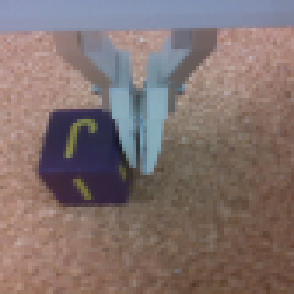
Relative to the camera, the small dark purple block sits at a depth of 0.16 meters.
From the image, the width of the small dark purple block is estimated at 0.03 meters.
